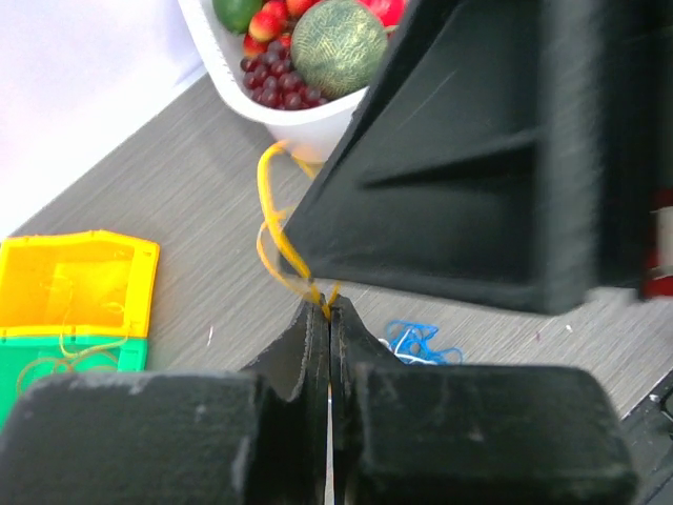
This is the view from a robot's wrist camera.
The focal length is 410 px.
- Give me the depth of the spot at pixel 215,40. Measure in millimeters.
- About 463 mm.
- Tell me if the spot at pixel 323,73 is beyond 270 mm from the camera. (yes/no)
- Yes.
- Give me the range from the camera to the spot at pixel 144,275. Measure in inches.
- About 20.1 in.
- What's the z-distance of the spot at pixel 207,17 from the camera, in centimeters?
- About 49.1 cm.
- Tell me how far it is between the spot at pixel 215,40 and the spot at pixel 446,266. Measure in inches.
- About 19.0 in.
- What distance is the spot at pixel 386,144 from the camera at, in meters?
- About 0.090 m.
